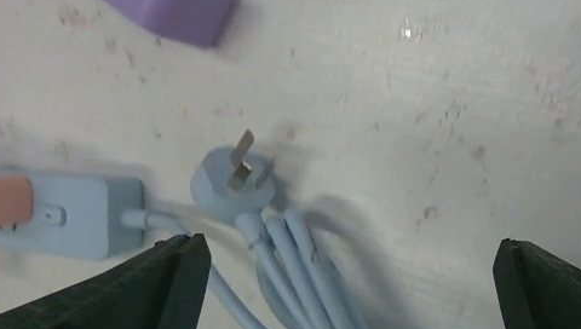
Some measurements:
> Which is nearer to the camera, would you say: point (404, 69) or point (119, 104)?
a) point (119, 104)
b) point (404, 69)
b
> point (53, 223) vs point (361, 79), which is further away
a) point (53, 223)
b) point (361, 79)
a
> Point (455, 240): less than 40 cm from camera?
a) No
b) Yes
b
